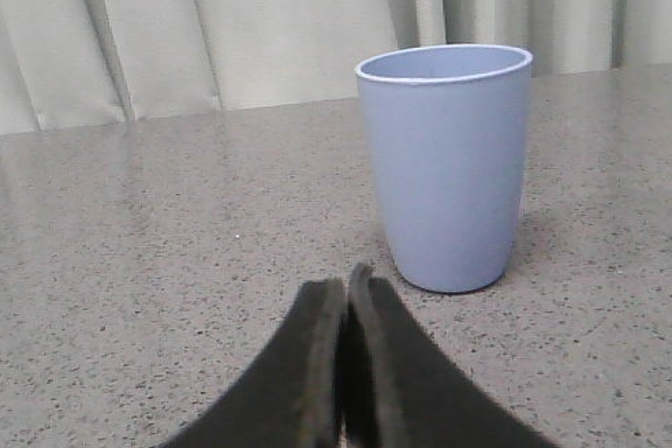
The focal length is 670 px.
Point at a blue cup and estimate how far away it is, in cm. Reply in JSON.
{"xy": [445, 163], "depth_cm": 27.8}
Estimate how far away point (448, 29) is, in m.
0.705
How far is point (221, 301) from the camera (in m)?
0.327
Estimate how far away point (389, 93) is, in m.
0.274
